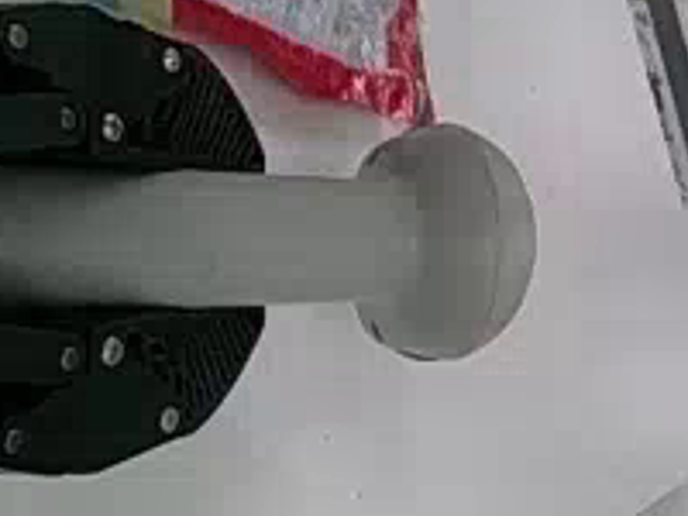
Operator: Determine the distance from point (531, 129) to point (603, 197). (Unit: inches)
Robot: 3.3
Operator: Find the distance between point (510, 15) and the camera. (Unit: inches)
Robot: 18.7
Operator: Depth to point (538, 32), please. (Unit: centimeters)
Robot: 49.2
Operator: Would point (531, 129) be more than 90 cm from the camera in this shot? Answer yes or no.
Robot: no
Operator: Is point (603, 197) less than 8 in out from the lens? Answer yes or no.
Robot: no
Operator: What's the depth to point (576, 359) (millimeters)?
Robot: 424
